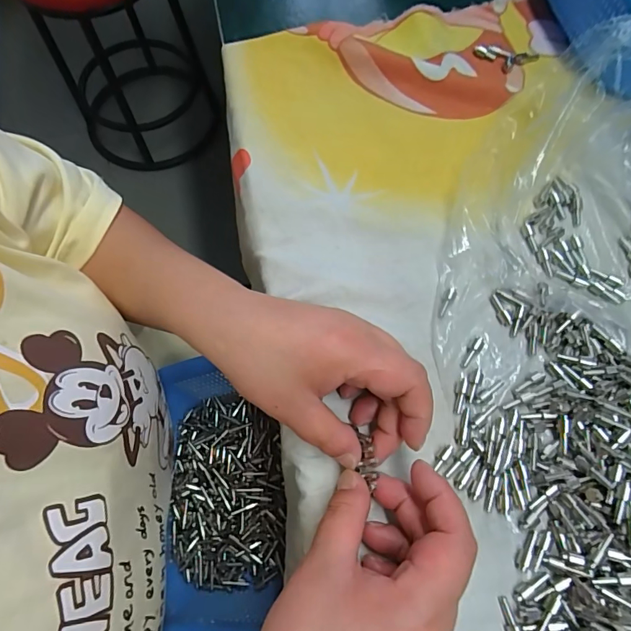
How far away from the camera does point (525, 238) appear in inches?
11.87

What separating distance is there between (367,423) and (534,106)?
25.5 centimetres

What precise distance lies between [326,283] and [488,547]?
0.591 ft

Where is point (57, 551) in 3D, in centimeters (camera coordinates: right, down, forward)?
(-11.4, 10.5, 18.9)

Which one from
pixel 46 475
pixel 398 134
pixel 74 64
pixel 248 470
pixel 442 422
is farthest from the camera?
pixel 74 64

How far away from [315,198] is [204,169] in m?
1.05

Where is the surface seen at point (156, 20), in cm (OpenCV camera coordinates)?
(-43.2, -80.2, 115.9)

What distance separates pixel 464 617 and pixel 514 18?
1.479ft

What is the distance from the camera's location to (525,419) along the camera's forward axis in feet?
0.85

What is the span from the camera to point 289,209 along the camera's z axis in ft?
1.00

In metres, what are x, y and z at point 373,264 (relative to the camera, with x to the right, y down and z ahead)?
(0.040, -0.035, 0.293)

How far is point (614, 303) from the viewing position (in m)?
0.28

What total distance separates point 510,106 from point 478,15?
0.11 metres

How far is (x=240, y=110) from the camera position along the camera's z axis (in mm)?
341

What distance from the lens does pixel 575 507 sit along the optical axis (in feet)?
0.79

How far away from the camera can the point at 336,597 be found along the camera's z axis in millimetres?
180

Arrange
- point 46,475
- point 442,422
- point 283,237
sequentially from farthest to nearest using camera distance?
point 283,237 > point 442,422 > point 46,475

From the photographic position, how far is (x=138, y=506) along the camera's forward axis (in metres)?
0.24

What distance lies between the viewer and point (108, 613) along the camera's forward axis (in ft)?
0.65

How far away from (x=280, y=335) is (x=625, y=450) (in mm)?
205

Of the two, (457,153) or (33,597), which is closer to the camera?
(33,597)

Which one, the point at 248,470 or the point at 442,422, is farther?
the point at 248,470

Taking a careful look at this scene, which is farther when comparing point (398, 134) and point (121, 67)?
point (121, 67)
